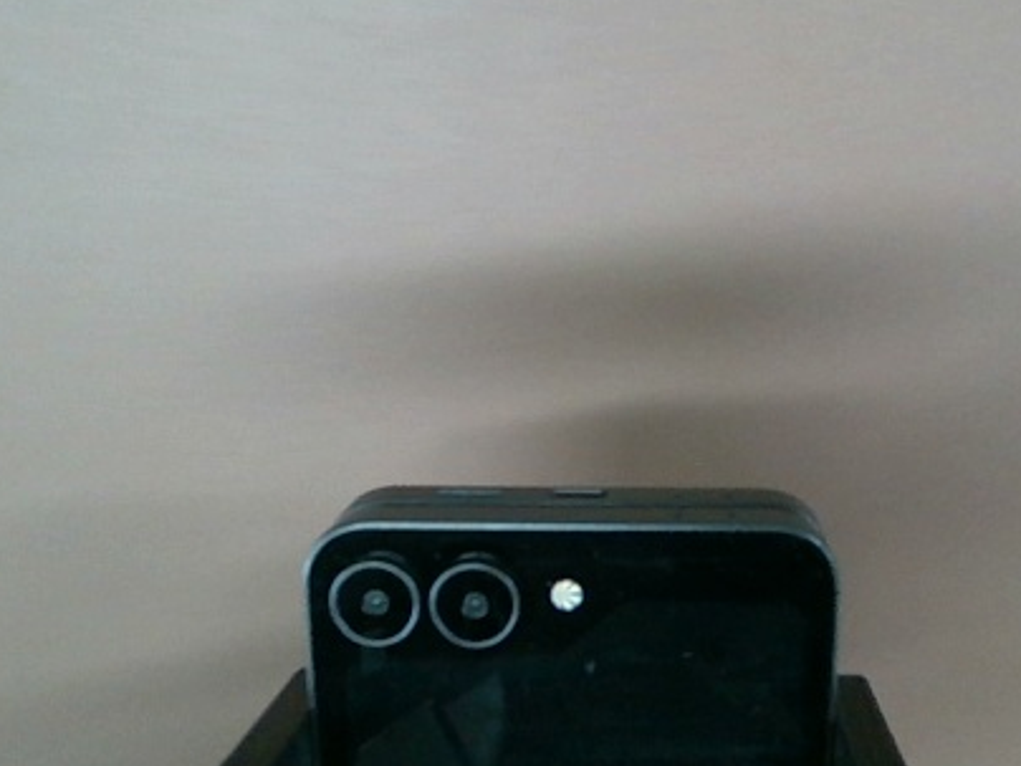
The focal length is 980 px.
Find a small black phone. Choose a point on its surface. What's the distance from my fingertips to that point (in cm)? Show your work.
Where the fingertips would meet: at (580, 710), depth ≈ 16.4 cm
Small black phone: at (574, 683), depth ≈ 13.2 cm
Forward = object depth - fingertip depth = 13.2 - 16.4 = -3.2 cm
Right of the fingertips ≈ 0.1 cm
Down from the fingertips ≈ -1.6 cm
Distance = √(forward² + right² + down²) = √((-3.2)² + 0.1² + (-1.6)²) = 3.6 cm
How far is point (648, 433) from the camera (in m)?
0.260
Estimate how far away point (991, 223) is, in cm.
26.2
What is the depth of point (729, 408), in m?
0.262
